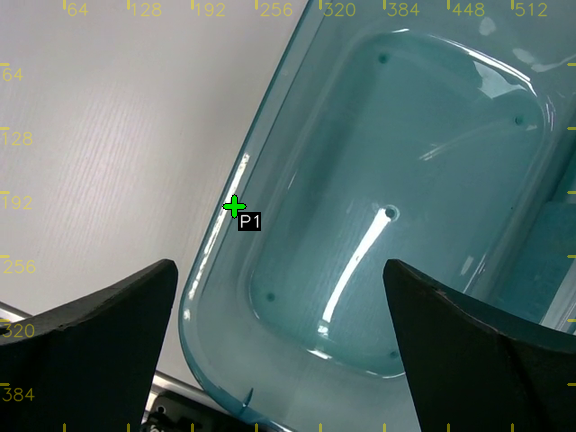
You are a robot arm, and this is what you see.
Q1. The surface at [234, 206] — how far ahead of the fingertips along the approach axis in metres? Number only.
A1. 0.086

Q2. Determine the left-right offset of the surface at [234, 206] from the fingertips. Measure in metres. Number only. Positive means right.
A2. -0.034

